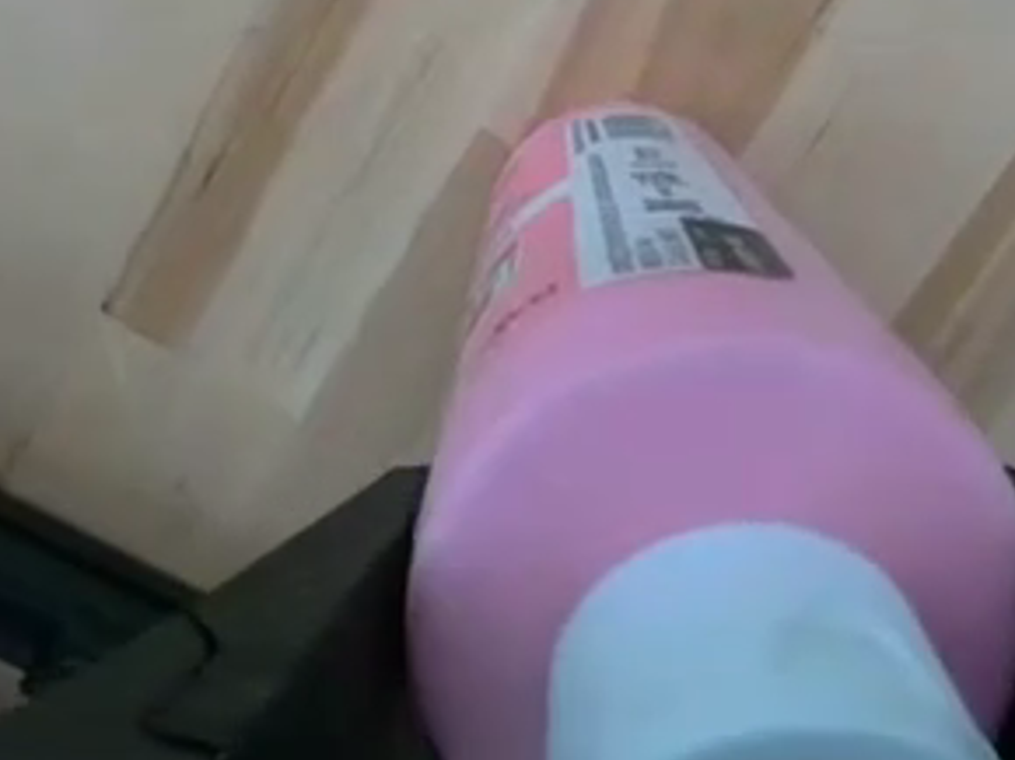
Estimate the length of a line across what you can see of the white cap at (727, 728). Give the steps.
Real size ≈ 2.4 cm
Opposite edges: (551, 728), (974, 728)
Size in the image = 974 - 551 = 423 px
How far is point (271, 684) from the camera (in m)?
0.067
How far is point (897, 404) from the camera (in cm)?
8.0
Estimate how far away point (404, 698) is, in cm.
9.3
